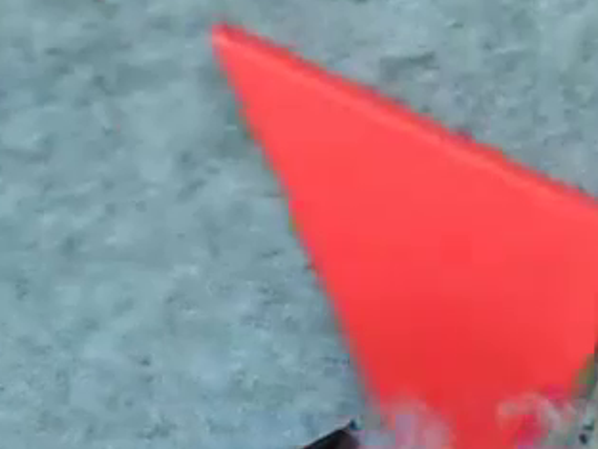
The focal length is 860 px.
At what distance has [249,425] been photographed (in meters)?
0.151

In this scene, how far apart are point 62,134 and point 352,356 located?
57 millimetres

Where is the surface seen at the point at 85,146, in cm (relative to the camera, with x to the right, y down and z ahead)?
(-3.2, -1.2, 13.6)

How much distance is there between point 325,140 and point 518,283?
0.117ft

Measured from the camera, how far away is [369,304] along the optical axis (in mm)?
133

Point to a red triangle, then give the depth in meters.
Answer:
(440, 264), 0.128 meters

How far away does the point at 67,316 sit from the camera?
0.148 m

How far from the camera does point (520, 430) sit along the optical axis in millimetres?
117

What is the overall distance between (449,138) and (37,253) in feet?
0.224

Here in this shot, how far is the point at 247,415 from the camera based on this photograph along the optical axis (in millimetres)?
151

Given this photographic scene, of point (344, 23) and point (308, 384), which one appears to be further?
point (308, 384)

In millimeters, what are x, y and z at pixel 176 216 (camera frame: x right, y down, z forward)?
(-19, -1, 139)

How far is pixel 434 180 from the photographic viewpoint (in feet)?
0.407

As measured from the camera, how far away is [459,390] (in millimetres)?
134

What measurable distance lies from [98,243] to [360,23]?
0.177ft

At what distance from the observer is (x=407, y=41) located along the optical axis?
0.125 m

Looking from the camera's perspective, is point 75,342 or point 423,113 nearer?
point 423,113
